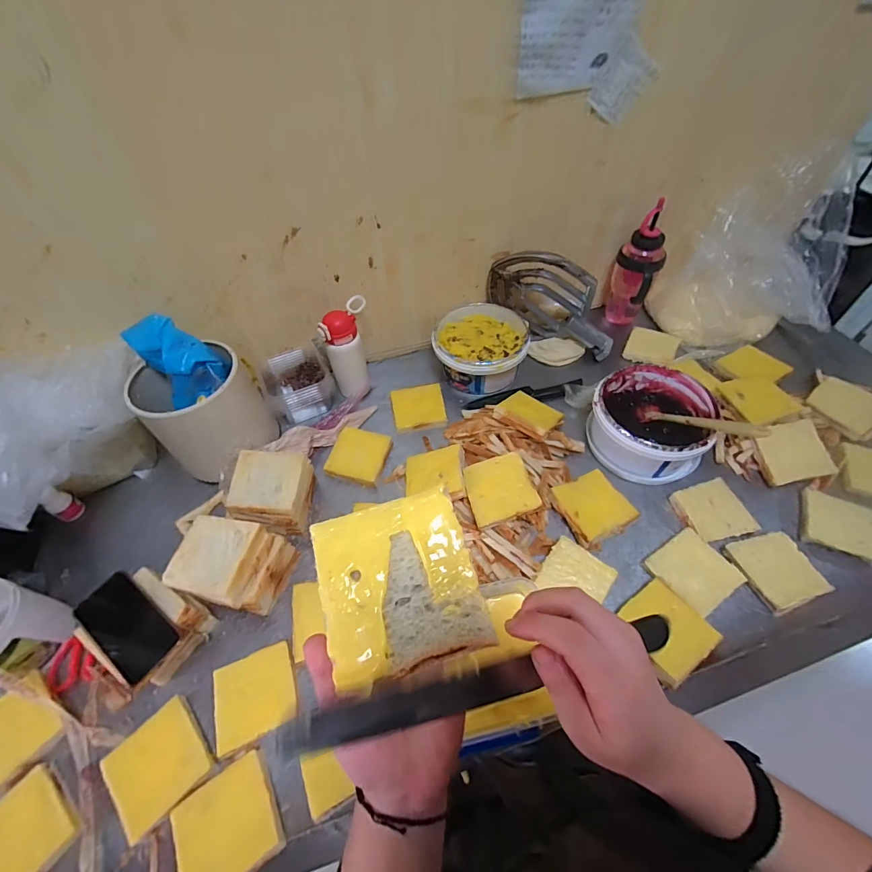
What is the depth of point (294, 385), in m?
0.83
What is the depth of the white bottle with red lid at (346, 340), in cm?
84.4
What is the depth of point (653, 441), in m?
0.70
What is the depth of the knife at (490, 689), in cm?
26.7
